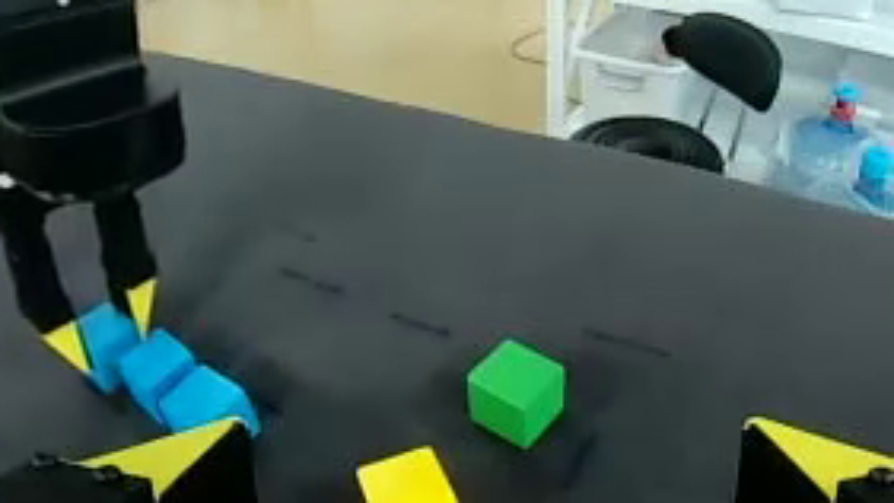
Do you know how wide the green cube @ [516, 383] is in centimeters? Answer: about 3.9 centimeters
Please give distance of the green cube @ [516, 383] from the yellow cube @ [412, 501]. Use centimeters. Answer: about 7.0 centimeters
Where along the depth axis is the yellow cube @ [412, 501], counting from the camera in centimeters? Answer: about 22.0 centimeters
